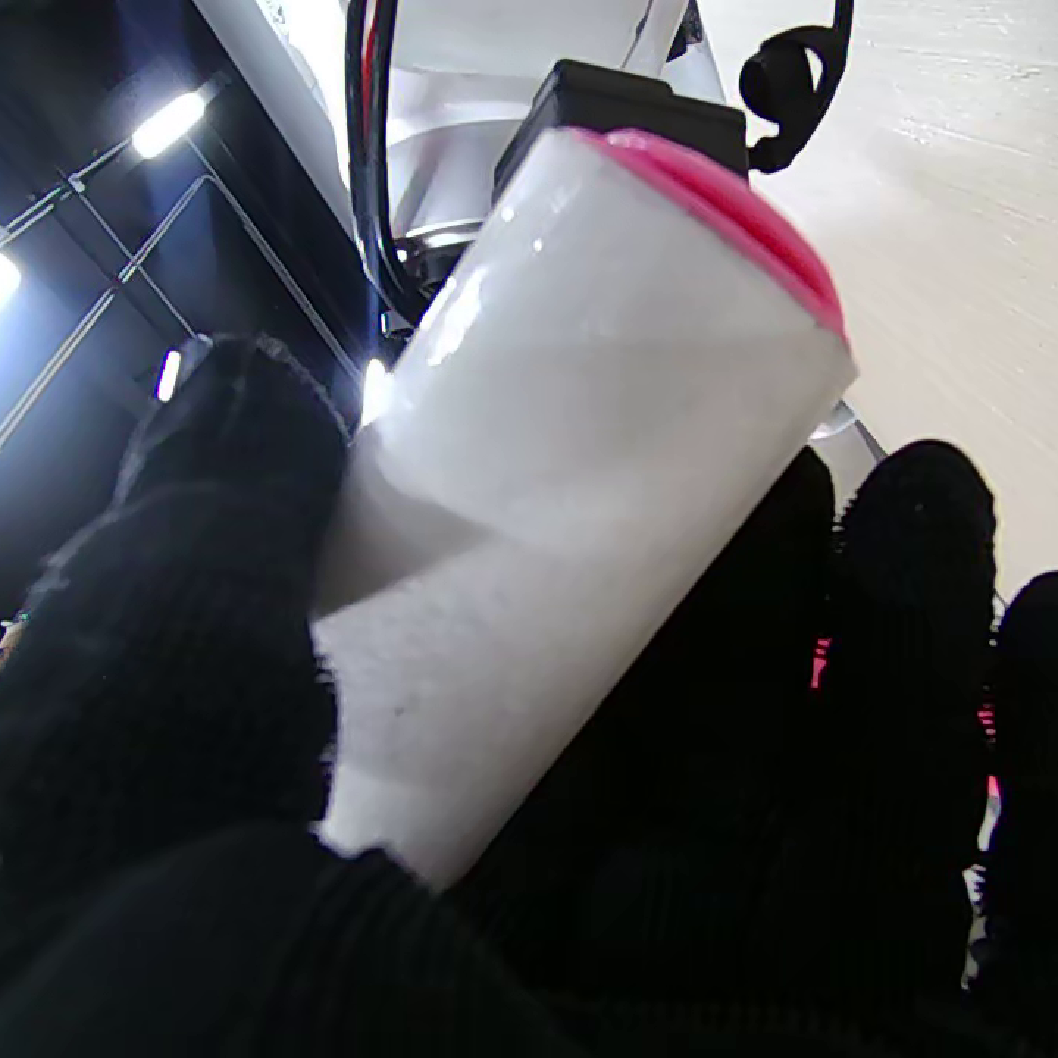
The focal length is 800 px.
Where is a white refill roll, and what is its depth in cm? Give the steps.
Location: (625, 369)
Edges: (390, 403), (670, 611)
Size in the image = sqrt((670 - 390)**2 + (611 - 403)**2) = 349 px
True size ~ 4.0 cm
Distance = focal length * true size / size in the image = 800 * 4.0 / 349 = 9.2 cm
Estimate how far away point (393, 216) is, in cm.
18.6
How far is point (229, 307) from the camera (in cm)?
507.2
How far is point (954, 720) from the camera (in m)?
0.098
